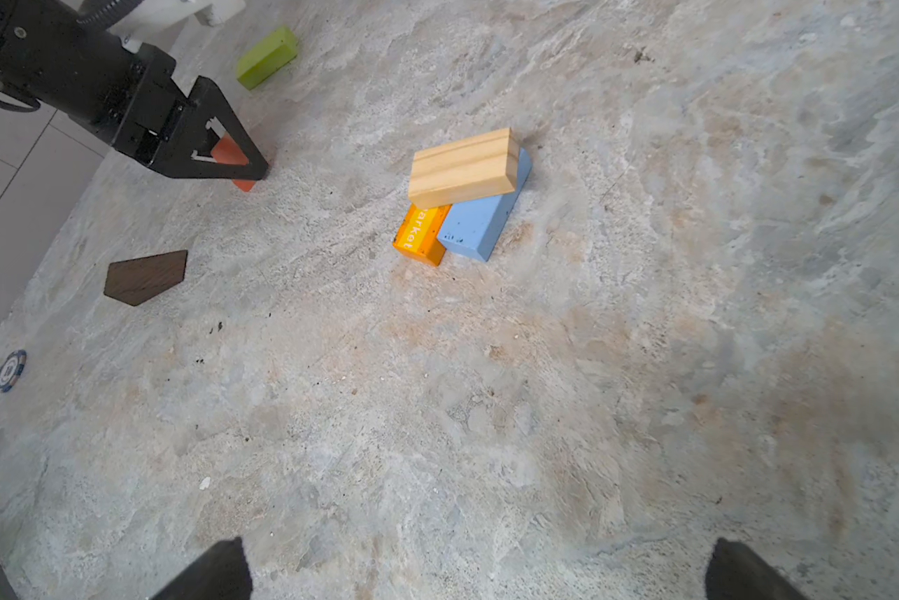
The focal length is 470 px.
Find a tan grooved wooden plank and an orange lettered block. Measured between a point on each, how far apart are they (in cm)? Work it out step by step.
Tan grooved wooden plank: pixel (464, 167), depth ~ 25.0 cm
Orange lettered block: pixel (422, 234), depth ~ 26.8 cm
Offset in the image plane ~ 3.9 cm
Depth offset = 26.8 - 25.0 = 1.8 cm
Total distance = sqrt(offset in the image plane**2 + depth offset**2) = sqrt(3.9**2 + 1.8**2) = 4.3 cm
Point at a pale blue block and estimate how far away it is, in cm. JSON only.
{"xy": [482, 227], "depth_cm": 25.0}
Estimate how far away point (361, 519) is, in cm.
23.7
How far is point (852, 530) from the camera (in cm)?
15.6
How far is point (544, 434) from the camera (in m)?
0.212
